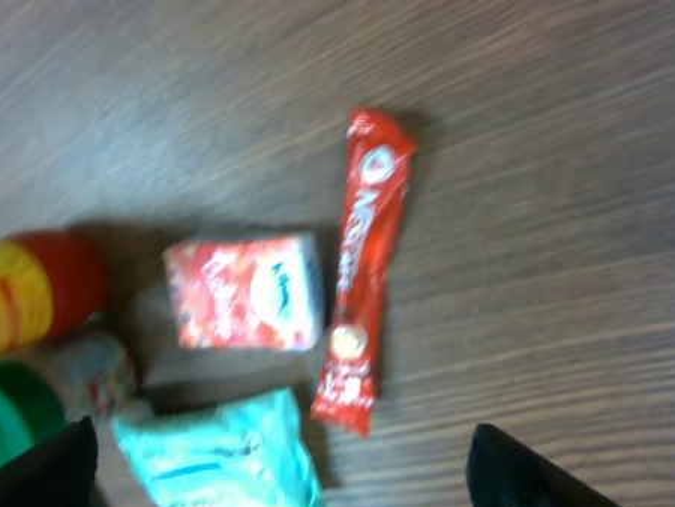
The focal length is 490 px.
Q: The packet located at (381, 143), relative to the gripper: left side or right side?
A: Right.
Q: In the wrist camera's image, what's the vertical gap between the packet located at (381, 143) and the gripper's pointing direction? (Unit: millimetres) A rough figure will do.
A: 34 millimetres up.
